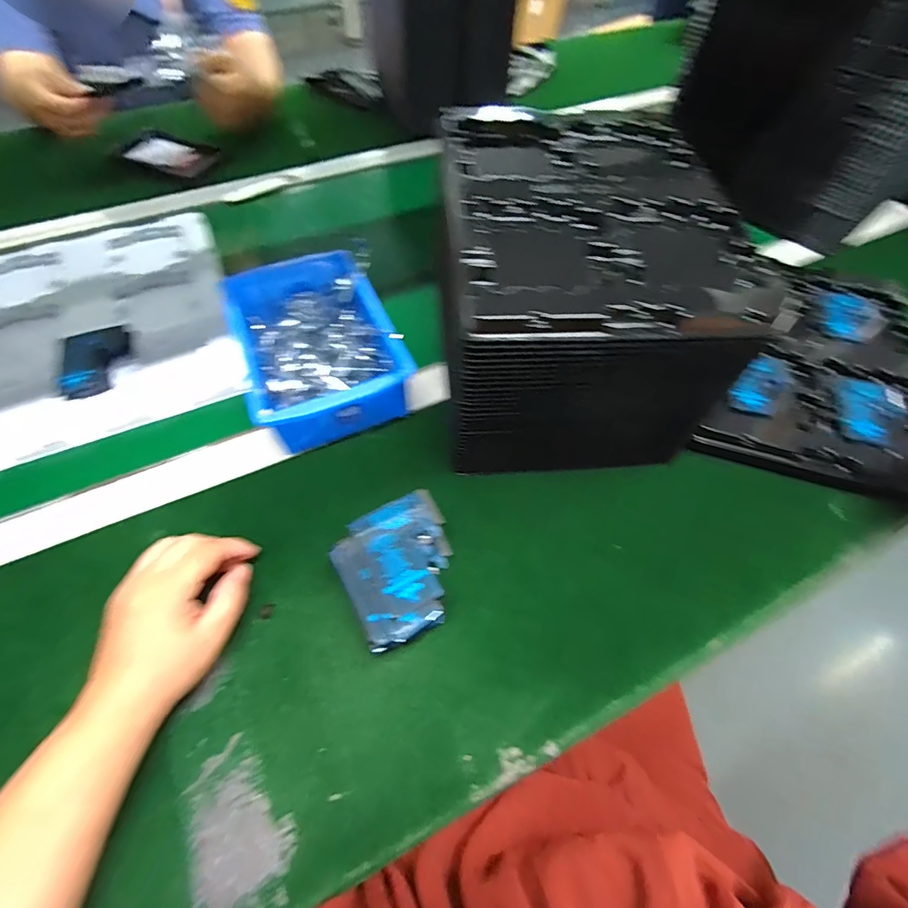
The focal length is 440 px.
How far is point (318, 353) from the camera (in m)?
0.402
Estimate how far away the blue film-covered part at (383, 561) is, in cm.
32.0
